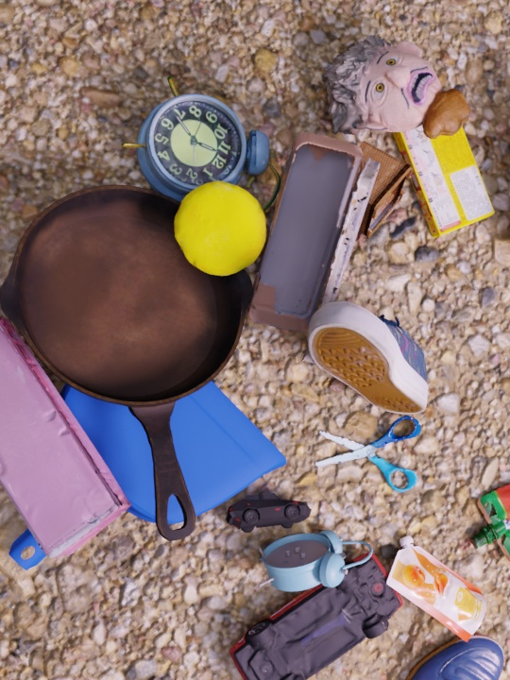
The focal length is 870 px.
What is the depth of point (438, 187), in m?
0.994
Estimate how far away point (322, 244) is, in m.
0.840
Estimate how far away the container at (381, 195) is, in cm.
94.4
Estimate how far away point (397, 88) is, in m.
0.906
